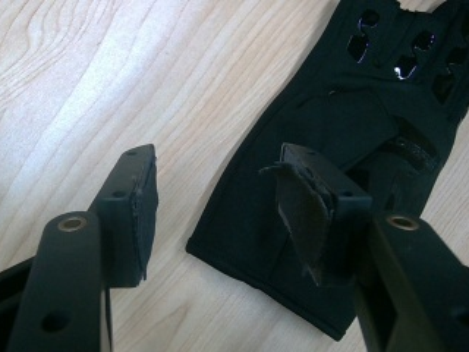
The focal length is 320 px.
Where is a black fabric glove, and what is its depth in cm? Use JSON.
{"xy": [371, 103], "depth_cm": 17.3}
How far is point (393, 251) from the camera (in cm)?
6.4
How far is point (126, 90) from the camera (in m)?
0.171
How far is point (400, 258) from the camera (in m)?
0.061
